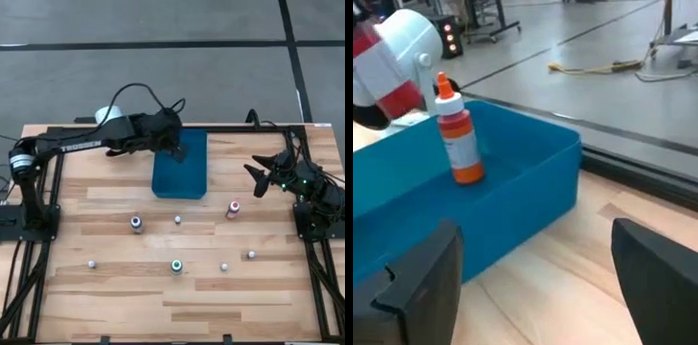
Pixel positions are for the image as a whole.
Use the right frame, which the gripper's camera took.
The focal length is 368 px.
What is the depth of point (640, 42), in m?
3.52
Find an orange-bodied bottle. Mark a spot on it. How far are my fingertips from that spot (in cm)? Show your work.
Where the fingertips would meet: pixel (538, 231), depth ≈ 10.9 cm
Orange-bodied bottle: pixel (462, 137), depth ≈ 38.0 cm
Forward = object depth − fingertip depth = 38.0 − 10.9 = 27.1 cm
Right of the fingertips ≈ -5.2 cm
Down from the fingertips ≈ -5.0 cm
Straight-line distance = √(forward² + right² + down²) = √(27.1² + (-5.2)² + (-5.0)²) = 28.0 cm
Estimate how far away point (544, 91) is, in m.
3.00
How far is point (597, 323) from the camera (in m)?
0.24
